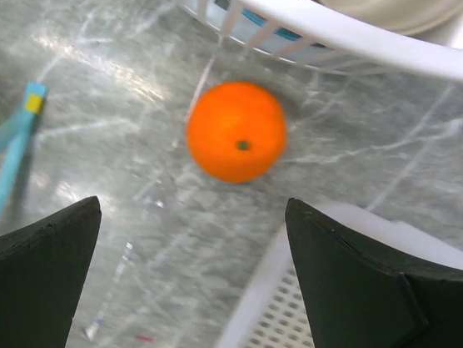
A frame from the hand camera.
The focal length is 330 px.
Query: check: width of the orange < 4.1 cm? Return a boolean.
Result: false
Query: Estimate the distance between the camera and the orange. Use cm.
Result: Depth: 23.0 cm.
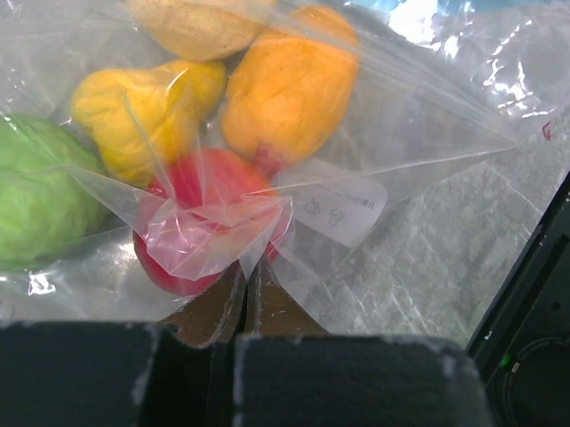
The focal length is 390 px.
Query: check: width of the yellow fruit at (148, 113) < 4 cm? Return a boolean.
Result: false
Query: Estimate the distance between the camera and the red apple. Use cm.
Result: Depth: 17.6 cm.
